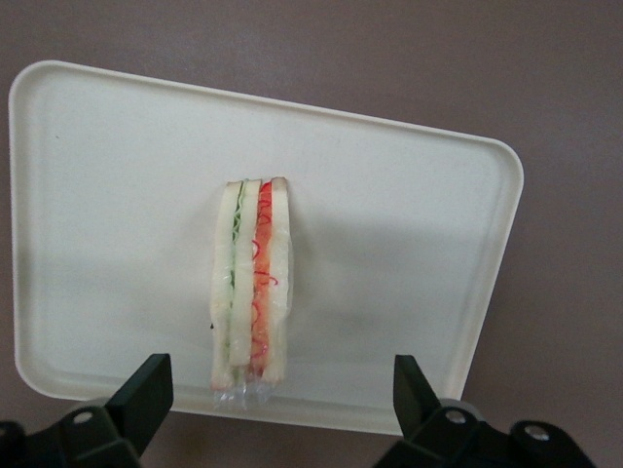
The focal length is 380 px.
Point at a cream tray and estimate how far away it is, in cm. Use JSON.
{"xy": [389, 224], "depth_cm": 30.4}
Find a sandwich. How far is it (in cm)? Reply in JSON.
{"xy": [251, 283], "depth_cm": 24.6}
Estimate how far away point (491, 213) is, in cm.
30.6
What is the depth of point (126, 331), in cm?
31.5
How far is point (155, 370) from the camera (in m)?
0.13
